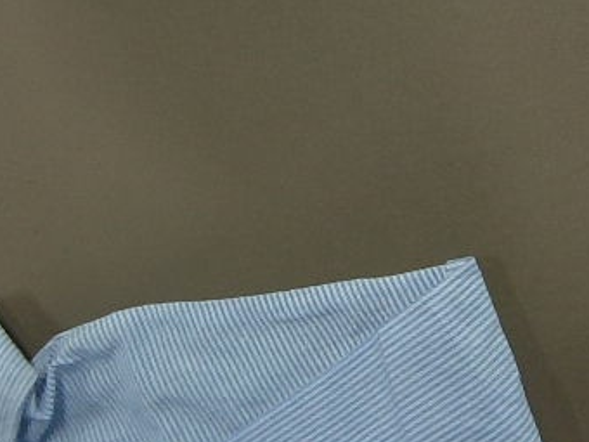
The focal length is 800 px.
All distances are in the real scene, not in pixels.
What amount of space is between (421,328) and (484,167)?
6.4cm

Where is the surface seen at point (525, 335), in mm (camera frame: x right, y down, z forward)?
(85, 42, 293)

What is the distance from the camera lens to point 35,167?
0.346 metres

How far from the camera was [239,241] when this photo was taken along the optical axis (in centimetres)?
32.2

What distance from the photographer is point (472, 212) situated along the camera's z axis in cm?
29.4

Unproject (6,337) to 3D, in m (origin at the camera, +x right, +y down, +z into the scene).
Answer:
(-0.122, 0.049, 0.356)

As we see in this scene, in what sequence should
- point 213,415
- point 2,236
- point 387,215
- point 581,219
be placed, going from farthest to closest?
point 2,236, point 213,415, point 387,215, point 581,219

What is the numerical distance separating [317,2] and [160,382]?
16.5 centimetres

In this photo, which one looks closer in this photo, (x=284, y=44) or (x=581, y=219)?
(x=581, y=219)

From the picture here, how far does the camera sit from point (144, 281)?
33.7cm

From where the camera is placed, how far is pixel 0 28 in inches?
13.56

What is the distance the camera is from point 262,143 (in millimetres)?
316

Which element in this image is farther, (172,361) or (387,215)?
(172,361)

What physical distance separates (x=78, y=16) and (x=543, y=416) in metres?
0.242

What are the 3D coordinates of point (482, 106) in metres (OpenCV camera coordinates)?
(0.069, -0.042, 0.289)

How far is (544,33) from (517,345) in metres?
0.115

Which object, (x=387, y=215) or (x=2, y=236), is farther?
(x=2, y=236)

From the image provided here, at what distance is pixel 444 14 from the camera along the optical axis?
29.0cm

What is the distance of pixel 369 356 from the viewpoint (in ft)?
1.007

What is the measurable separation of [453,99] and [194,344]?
0.464 ft

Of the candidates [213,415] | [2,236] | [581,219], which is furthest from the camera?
[2,236]

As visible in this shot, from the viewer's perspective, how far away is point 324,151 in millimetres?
308

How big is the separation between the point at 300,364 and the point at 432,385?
52mm
